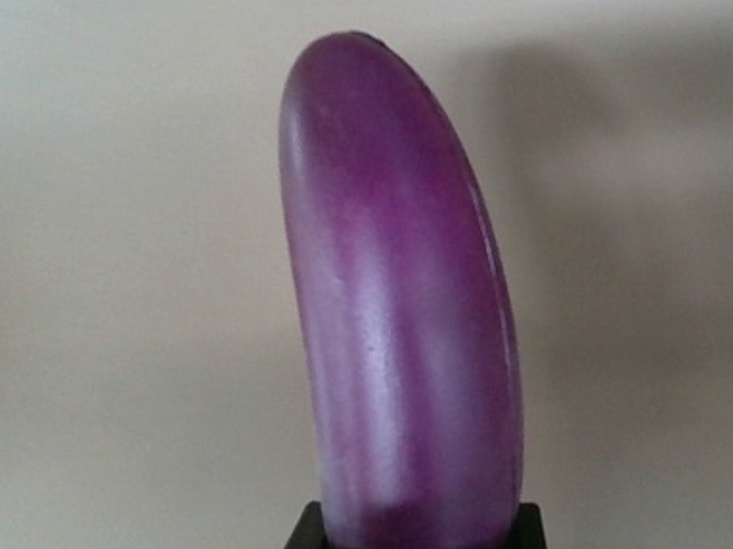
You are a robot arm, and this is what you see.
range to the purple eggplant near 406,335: 12 cm
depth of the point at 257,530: 33 cm
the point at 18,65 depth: 28 cm
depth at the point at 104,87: 27 cm
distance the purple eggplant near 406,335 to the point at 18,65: 22 cm
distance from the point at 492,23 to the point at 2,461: 31 cm
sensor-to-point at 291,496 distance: 32 cm
